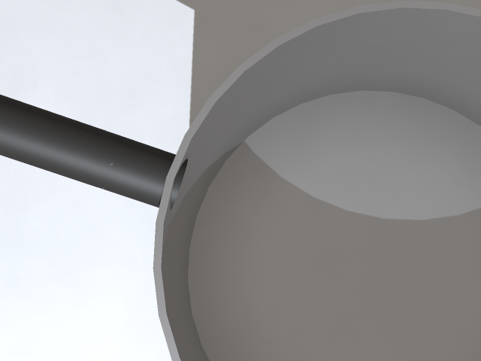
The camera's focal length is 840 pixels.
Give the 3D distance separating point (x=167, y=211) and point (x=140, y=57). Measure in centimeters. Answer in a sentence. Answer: The distance from point (x=167, y=211) to point (x=140, y=57) is 15.0 centimeters.
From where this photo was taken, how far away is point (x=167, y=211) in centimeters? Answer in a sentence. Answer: Point (x=167, y=211) has a depth from the camera of 31.6 centimeters.
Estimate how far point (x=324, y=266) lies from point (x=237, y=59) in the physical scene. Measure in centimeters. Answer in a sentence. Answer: The direct distance between point (x=237, y=59) and point (x=324, y=266) works out to 11.8 centimeters.
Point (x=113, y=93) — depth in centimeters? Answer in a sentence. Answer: The depth of point (x=113, y=93) is 44.0 centimeters.
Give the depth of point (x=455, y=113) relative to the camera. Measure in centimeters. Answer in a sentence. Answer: The distance from the camera to point (x=455, y=113) is 43.4 centimeters.
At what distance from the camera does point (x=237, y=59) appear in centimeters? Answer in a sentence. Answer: Point (x=237, y=59) sits 44.3 centimeters from the camera.
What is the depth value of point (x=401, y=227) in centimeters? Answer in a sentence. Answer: From where the picture was taken, point (x=401, y=227) is about 42.4 centimeters away.
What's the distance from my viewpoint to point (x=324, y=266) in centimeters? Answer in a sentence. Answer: Seen from the camera, point (x=324, y=266) lies at a depth of 42.1 centimeters.
